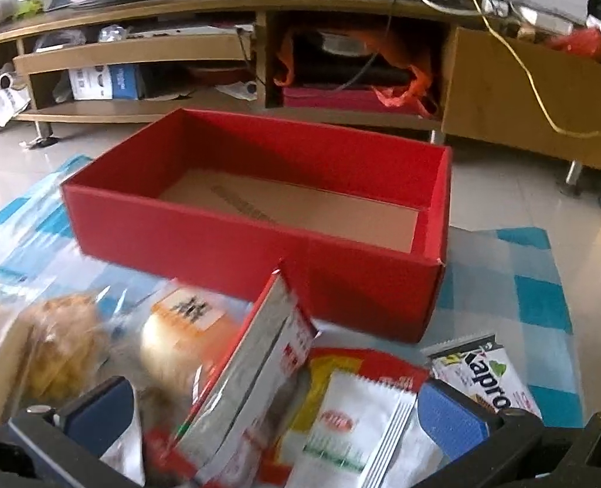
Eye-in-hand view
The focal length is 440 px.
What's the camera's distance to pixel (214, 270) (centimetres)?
30.3
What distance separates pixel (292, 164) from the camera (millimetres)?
435
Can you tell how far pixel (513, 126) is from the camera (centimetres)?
83.1
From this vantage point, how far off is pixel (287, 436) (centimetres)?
21.7
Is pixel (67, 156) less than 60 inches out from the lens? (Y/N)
Y
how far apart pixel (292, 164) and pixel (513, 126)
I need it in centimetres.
63.4
